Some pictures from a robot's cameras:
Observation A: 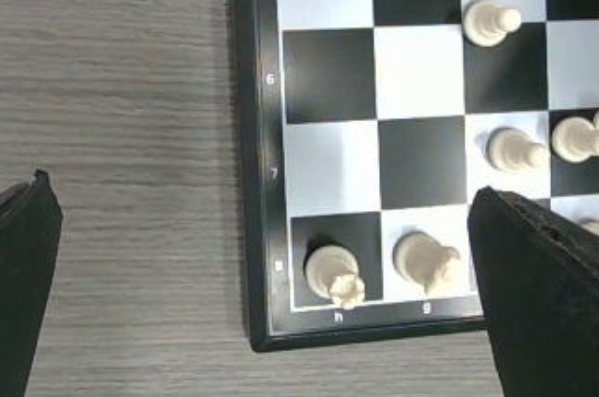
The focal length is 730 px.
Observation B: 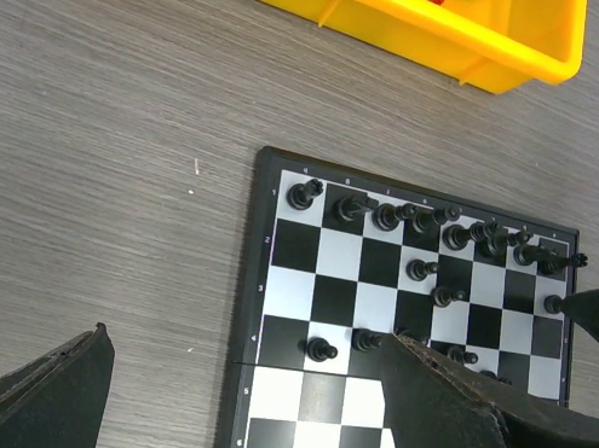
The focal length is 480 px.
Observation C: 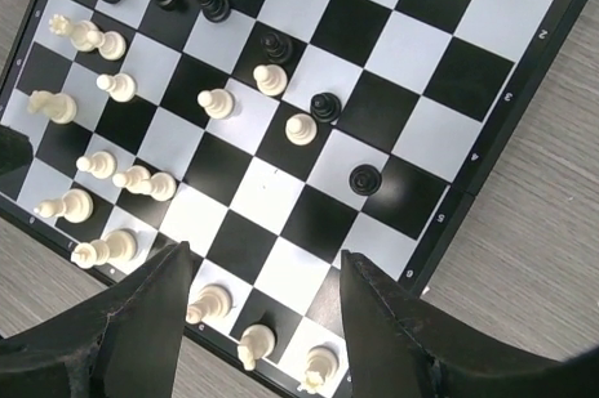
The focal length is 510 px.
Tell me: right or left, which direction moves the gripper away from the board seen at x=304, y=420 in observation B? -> Left
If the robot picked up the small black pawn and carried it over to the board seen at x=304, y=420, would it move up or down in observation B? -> Down
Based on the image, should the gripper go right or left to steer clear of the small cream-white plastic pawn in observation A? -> Left
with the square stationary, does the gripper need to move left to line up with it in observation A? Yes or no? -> No
